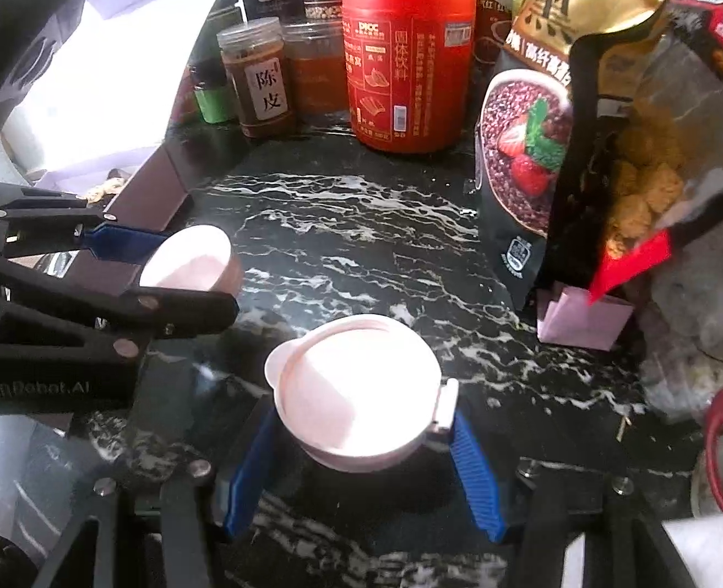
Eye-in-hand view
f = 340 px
> Between the spot at (425, 309) and the spot at (156, 291), which is nearer the lens?
A: the spot at (425, 309)
B: the spot at (156, 291)
B: the spot at (156, 291)
> Distance of the spot at (447, 413) from camera < 0.16 m?
A: No
B: Yes
B: Yes
> If I'm looking through this camera, how far away is the spot at (237, 466)?
A: 0.161 m
B: 0.073 m
B: 0.073 m
> Quick one: depth of the spot at (386, 527)?
A: 0.127 m
B: 0.059 m
A: 0.127 m
> Estimate depth: the spot at (527, 149).
A: 0.217 m
B: 0.078 m
C: 0.130 m
C: 0.130 m
> How far from the camera would you say the spot at (162, 314) is?
A: 0.102 m
B: 0.462 m
C: 0.986 m
D: 0.217 m
A: 0.102 m
> How far would I have to move to get from the spot at (527, 149) to the spot at (386, 527) in a straight line?
A: 0.307 m
B: 0.183 m
B: 0.183 m
